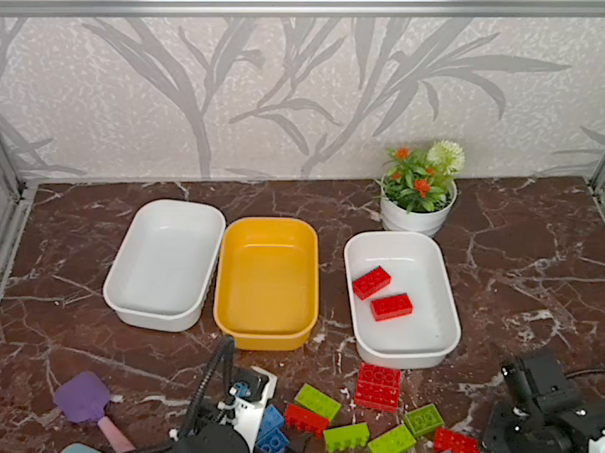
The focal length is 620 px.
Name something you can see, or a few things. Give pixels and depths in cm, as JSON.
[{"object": "green lego square", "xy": [425, 419], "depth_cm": 90.1}, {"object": "red lego brick", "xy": [365, 287], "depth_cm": 103.9}, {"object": "large red lego brick", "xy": [376, 388], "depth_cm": 94.2}, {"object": "purple pink toy spatula", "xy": [81, 398], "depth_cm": 94.0}, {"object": "potted artificial flower plant", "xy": [416, 193], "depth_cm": 101.4}, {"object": "yellow rectangular bin", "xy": [265, 297], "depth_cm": 104.8}]
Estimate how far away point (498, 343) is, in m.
1.004
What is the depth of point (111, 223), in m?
1.167
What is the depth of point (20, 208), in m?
1.226
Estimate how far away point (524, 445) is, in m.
0.740
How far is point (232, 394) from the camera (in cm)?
64.8
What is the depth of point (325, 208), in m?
1.193
